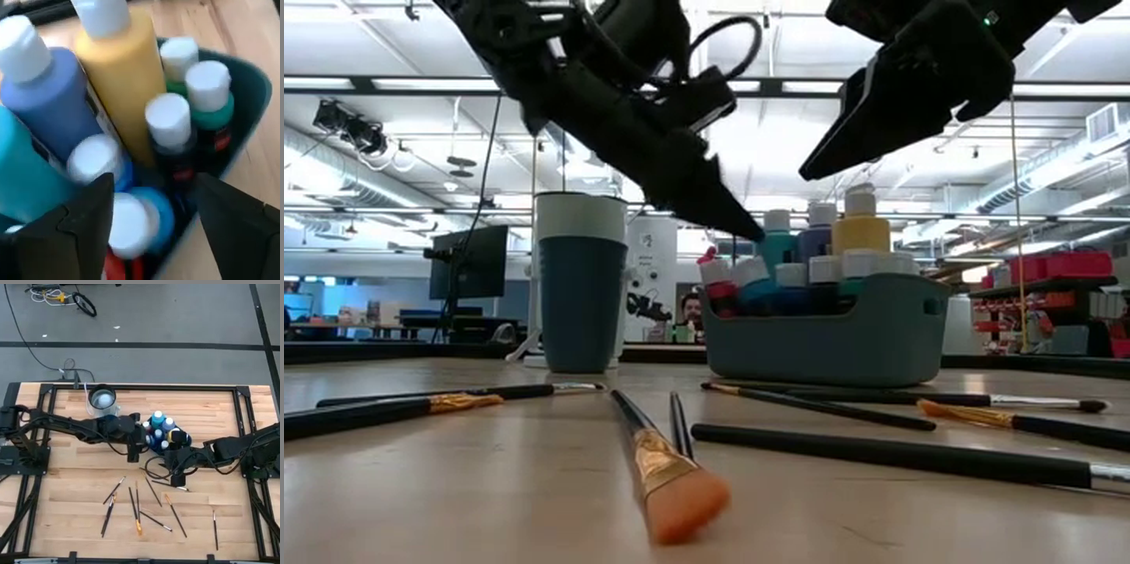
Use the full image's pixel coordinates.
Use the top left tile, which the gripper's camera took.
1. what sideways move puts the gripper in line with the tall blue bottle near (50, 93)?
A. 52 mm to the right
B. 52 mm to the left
B
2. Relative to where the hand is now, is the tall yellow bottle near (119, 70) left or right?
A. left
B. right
A
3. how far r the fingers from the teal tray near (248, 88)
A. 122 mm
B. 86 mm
A
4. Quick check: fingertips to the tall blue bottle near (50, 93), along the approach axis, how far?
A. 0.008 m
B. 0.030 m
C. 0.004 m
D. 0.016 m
B
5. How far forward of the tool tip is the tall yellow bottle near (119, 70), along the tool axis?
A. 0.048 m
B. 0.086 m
A
